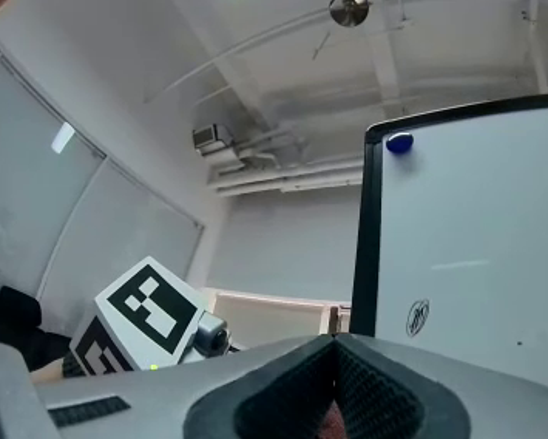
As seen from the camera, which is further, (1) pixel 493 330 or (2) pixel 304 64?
(2) pixel 304 64

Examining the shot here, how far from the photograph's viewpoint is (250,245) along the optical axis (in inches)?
98.82

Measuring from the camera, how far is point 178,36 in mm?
2026

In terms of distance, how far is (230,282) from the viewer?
2.431 metres

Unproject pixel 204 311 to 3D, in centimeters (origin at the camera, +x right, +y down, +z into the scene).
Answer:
(-5.9, 7.4, 18.9)

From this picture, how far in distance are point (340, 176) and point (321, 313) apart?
1192 mm

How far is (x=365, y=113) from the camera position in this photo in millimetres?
2109

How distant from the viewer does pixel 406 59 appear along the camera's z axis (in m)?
1.545

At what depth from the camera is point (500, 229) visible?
11.9 cm

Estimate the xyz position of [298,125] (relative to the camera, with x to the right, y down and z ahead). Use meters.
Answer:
(0.249, -1.056, 2.547)

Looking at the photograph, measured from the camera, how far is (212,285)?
253.0cm

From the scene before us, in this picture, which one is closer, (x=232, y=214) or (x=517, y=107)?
(x=517, y=107)

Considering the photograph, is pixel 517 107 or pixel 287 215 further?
pixel 287 215

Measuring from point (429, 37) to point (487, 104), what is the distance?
199.8cm

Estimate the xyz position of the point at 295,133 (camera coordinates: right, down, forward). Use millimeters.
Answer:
(188, -833, 2209)

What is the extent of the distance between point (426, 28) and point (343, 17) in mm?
1021

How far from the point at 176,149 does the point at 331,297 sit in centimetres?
205.2

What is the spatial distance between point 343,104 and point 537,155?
240.1 centimetres

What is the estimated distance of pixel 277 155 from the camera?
2.340 meters

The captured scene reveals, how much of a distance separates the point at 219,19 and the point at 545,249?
259.1 centimetres

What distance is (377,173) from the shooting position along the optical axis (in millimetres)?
216

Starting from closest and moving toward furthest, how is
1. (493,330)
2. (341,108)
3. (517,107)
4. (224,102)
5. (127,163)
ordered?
1. (493,330)
2. (517,107)
3. (127,163)
4. (341,108)
5. (224,102)

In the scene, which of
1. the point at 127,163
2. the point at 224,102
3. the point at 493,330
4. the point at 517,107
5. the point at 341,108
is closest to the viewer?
the point at 493,330
